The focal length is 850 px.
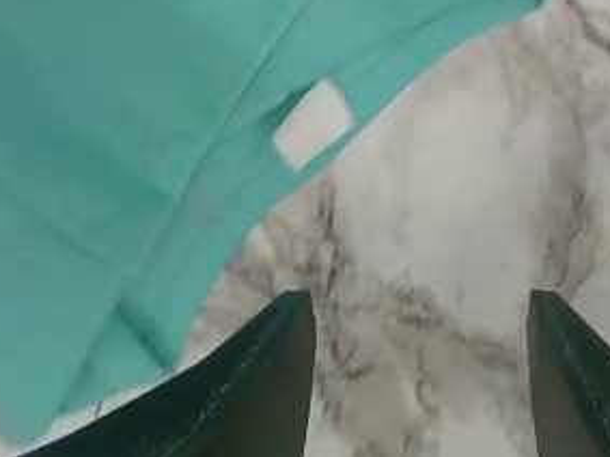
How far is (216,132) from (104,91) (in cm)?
3.4

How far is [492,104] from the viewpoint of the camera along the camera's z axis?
29.0cm

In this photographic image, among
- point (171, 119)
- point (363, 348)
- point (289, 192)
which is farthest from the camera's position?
point (363, 348)

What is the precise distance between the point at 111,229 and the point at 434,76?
0.372ft

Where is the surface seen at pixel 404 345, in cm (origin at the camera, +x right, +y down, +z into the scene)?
(3.8, 4.4, 31.9)

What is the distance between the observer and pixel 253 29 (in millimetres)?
257

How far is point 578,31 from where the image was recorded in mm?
289

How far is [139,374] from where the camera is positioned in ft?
0.957

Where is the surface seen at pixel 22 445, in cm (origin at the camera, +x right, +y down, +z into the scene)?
(-8.8, 6.9, 28.9)

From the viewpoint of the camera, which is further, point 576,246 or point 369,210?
point 576,246

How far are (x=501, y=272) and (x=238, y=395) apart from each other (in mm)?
233

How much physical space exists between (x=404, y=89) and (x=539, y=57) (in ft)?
0.171

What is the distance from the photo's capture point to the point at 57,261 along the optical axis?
27.0cm

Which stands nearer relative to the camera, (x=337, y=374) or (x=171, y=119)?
(x=171, y=119)

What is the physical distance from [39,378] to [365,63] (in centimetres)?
14.2

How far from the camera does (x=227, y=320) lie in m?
0.294

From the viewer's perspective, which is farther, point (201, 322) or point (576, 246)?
point (576, 246)

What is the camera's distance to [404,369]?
12.74 inches

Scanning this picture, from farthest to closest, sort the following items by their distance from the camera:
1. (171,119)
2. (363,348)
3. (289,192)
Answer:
1. (363,348)
2. (289,192)
3. (171,119)

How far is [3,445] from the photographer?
28.8 centimetres

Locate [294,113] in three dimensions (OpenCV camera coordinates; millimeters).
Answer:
(-3, -37, 272)

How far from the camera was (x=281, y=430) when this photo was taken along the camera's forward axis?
0.405 feet

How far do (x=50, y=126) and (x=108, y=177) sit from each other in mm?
22
